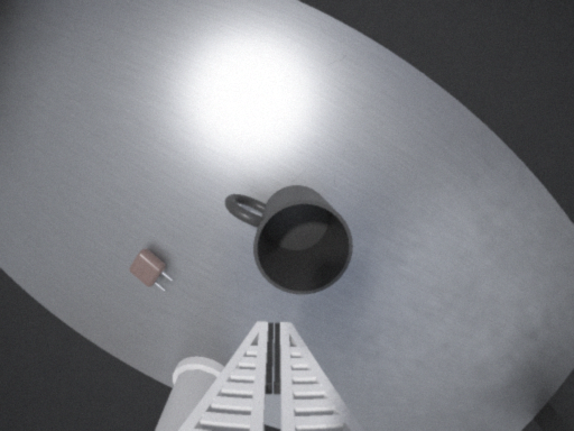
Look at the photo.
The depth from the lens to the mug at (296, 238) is 327 millimeters.
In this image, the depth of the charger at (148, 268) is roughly 314 millimeters.
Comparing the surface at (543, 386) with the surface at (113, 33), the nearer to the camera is the surface at (113, 33).
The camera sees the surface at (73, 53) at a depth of 274 millimeters.
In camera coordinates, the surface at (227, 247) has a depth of 331 millimeters.
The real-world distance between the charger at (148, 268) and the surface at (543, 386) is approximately 894 millimeters.
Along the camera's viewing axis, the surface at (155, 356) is 364 millimeters out.
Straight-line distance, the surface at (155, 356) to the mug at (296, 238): 279 millimeters.
